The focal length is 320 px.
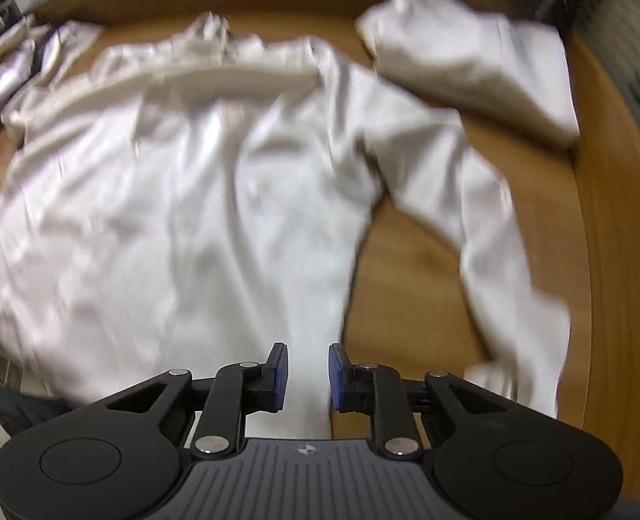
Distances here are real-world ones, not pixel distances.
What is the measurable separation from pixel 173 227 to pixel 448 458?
0.234 m

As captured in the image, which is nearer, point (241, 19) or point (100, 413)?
point (100, 413)

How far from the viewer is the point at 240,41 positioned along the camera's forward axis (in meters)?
0.332

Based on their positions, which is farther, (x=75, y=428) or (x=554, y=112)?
(x=554, y=112)

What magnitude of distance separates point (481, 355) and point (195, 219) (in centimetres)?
24.5

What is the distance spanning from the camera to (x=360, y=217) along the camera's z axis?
23.9 centimetres

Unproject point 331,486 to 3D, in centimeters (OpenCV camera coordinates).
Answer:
(0.2, 3.7, 4.3)

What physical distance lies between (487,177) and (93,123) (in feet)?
1.406

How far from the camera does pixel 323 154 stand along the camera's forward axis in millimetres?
249

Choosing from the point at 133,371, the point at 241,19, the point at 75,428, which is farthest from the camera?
the point at 241,19

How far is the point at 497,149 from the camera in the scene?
0.989ft

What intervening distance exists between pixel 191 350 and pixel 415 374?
0.158 m

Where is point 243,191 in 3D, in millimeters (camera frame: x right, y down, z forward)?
(-58, -52, 236)

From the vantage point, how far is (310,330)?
0.209 meters

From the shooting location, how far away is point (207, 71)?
0.978ft

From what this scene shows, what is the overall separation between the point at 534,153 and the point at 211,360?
15.27 inches

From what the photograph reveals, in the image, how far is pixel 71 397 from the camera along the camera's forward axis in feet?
0.607

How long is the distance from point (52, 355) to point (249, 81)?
0.313m

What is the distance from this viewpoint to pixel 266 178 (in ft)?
0.788

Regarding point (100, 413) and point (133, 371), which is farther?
point (133, 371)

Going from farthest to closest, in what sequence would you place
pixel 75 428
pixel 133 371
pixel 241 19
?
pixel 241 19 → pixel 133 371 → pixel 75 428

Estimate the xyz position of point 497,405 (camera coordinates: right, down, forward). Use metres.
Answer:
(0.043, 0.035, 0.064)

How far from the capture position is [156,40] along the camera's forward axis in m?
0.371
